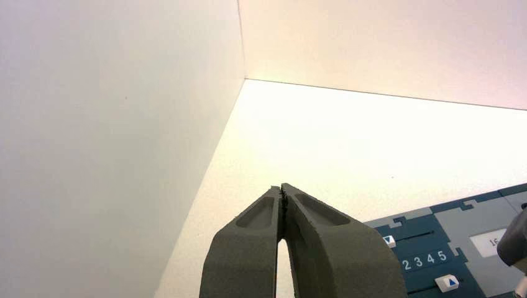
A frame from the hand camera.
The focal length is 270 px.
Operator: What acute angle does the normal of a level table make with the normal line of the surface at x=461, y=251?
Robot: about 1 deg
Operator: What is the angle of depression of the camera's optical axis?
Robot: about 53 deg
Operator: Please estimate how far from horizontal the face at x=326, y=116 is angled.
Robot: about 0 deg
